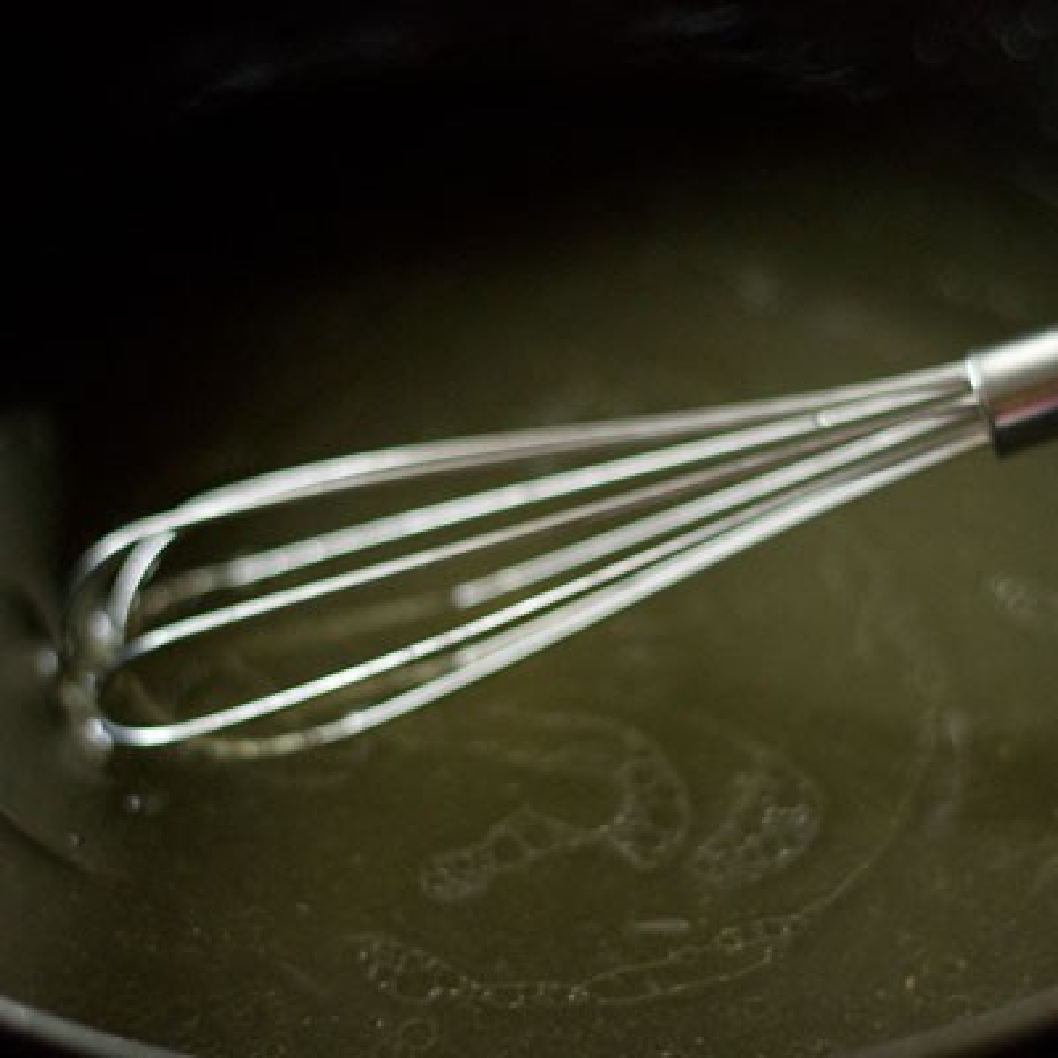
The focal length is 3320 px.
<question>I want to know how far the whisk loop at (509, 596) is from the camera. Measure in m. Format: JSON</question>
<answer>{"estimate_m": 0.445}</answer>
